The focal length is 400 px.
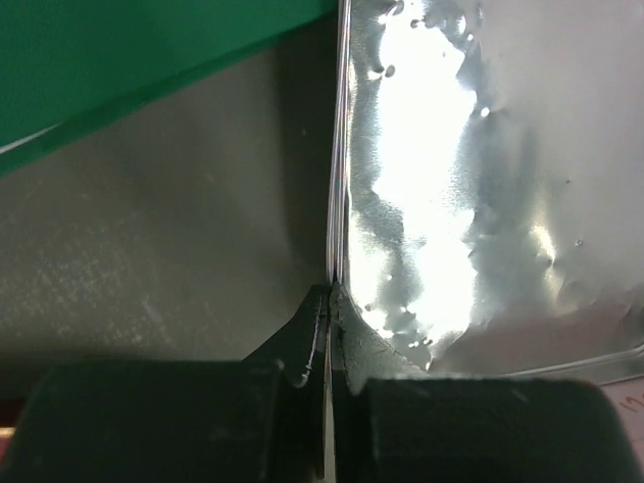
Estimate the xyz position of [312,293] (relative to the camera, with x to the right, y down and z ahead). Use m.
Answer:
(-0.003, 0.017, 0.134)

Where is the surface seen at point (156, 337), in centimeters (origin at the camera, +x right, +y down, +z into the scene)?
(-6.3, 3.7, 15.2)

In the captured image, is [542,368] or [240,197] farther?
[542,368]

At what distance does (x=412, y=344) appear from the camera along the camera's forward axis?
0.578 feet

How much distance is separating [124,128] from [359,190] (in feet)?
0.276

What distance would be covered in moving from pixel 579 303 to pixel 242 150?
0.565 ft

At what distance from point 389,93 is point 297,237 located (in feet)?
0.206

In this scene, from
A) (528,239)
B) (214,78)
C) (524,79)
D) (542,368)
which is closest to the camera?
(214,78)

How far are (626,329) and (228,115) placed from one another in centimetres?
21.8

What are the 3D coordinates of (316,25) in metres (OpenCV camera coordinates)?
(-0.002, -0.074, 0.135)

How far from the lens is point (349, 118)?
0.471 feet

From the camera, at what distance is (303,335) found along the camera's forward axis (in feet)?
0.314

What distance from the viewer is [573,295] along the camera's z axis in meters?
0.188

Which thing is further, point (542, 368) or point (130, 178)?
point (542, 368)

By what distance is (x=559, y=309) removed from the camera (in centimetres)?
18.9

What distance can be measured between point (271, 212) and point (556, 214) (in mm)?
125

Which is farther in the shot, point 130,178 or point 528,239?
point 528,239

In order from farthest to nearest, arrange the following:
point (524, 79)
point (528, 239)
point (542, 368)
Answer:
point (542, 368) → point (528, 239) → point (524, 79)

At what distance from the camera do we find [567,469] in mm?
29

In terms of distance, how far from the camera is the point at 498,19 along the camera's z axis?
14.5 centimetres

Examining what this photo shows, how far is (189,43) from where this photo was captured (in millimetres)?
95

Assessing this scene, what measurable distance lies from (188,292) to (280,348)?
2.96 inches

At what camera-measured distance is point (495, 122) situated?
0.156 meters
